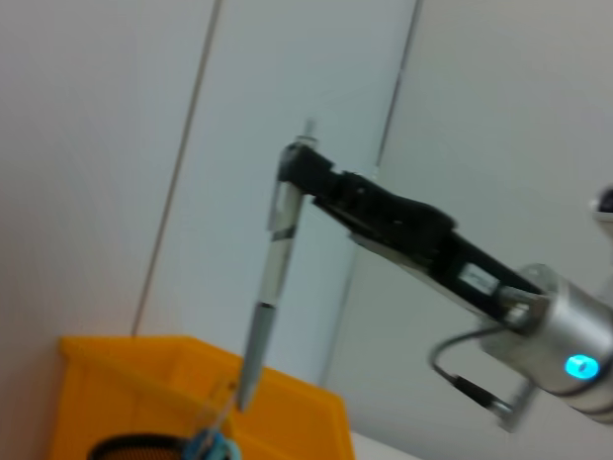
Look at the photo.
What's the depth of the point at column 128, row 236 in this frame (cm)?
50.7 cm, roughly.
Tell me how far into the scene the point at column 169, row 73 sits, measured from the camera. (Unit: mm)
Roughly 506 mm.
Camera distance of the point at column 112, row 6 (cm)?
Close to 44.8 cm.
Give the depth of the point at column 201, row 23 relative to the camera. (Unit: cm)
Depth: 52.4 cm.
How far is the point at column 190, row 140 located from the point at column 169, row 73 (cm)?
6.3 cm or so.
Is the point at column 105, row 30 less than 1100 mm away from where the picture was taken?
Yep
